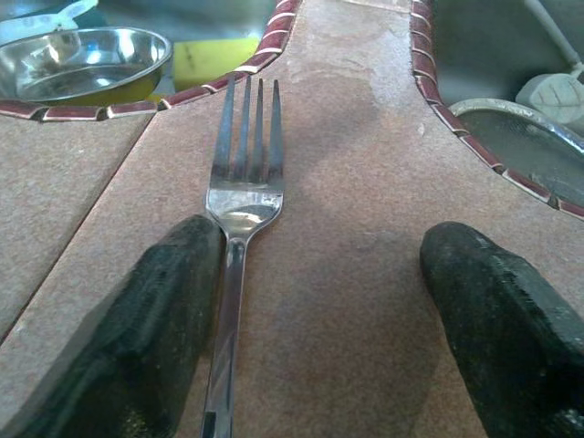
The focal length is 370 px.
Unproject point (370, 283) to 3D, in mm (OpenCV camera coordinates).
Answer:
(22, 19, 100)

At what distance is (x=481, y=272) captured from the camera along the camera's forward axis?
0.076 metres

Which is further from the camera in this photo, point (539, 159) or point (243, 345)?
point (539, 159)

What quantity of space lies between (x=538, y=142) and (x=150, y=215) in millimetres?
358

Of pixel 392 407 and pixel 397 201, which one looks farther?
pixel 397 201

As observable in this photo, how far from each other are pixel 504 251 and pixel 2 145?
14.8cm

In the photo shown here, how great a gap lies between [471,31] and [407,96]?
277mm

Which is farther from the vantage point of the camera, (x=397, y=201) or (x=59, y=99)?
(x=59, y=99)

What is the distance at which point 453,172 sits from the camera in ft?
0.422

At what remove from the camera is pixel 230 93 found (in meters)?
0.144

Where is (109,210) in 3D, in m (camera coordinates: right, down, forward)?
(-0.053, -0.001, 0.107)

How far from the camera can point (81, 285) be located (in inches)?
3.64

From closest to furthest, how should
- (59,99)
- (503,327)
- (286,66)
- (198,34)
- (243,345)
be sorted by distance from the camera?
(503,327) < (243,345) < (286,66) < (59,99) < (198,34)

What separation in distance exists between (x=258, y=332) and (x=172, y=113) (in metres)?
0.087

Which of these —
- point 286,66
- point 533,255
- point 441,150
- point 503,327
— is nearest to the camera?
point 503,327

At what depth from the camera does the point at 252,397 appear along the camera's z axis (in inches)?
3.18

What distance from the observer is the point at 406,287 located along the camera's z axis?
0.100m

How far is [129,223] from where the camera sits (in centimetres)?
10.5

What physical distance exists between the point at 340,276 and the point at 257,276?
2.3cm

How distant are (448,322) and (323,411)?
37 millimetres

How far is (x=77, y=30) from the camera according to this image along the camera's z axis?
0.297m

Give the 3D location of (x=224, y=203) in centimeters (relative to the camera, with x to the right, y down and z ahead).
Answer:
(-2.0, -0.4, 11.0)

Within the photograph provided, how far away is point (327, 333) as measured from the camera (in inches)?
3.59
